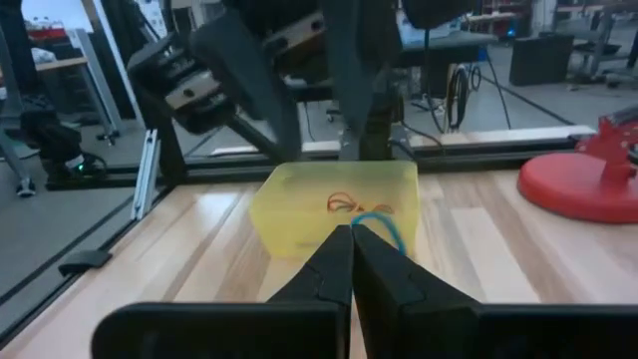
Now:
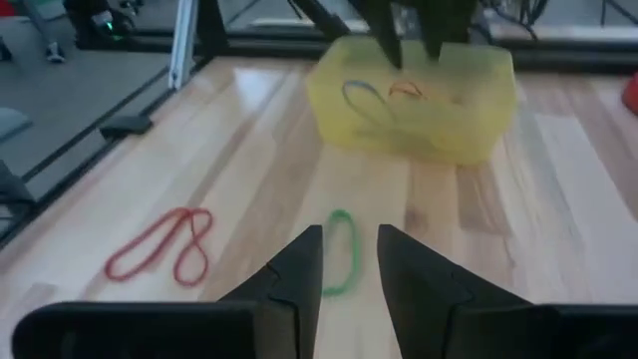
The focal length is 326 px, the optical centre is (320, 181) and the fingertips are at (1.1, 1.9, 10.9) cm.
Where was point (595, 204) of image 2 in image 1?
[502, 281]
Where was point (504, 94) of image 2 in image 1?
[413, 196]
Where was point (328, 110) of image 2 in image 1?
[270, 227]
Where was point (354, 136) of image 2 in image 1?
[298, 247]
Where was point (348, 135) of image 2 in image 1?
[292, 247]
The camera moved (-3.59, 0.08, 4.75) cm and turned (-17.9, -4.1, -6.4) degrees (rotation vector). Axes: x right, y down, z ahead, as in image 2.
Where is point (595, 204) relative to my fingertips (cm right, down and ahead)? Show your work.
Match in image 1: (502, 281)
Lens distortion: small
With the camera's turn undone = (502, 281) rotated by (17.9, 4.1, 6.4) degrees = (516, 199)
Parallax in x = 516 − 595 = -79 px
Pixels from centre = 516 − 320 = 196 px
Depth = (focal length × move right − pixels from centre × move ahead) / parallax = (326 × (-3.59) − 196 × 4.75) / (-79) = (-1170.34 − 931) / (-79) = -2101.34 / (-79) = 26.6 cm
Right of the camera ≈ 22.7 cm
Down from the camera ≈ 1.9 cm
Offset = (right, down, depth) − fingertips = (22.7, 1.9, 26.6) − (1.1, 1.9, 10.9) = (21.6, 0.0, 15.7) cm
Between the fingers? no
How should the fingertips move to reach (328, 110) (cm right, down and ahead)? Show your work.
Match in image 1: (270, 227)
Lens distortion: small
With the camera's turn undone = (270, 227) rotated by (17.9, 4.1, 6.4) degrees = (294, 120)
Parallax in x = 294 − 328 = -34 px
Pixels from centre = 294 − 320 = -26 px
Depth = (focal length × move right − pixels from centre × move ahead) / parallax = (326 × (-3.59) − (-26) × 4.75) / (-34) = (-1170.34 − (-123.5)) / (-34) = -1046.84 / (-34) = 30.8 cm
Right of the camera = (x − centre x) × depth / focal length = (328 − 320) × 30.8 / 326 = 0.8 cm
Down from the camera = (y − centre y) × depth / focal length = (110 − 181) × 30.8 / 326 = -6.7 cm
Offset = (right, down, depth) − fingertips = (0.8, -6.7, 30.8) − (1.1, 1.9, 10.9) = (-0.3, -8.6, 19.9) cm
Between the fingers? no
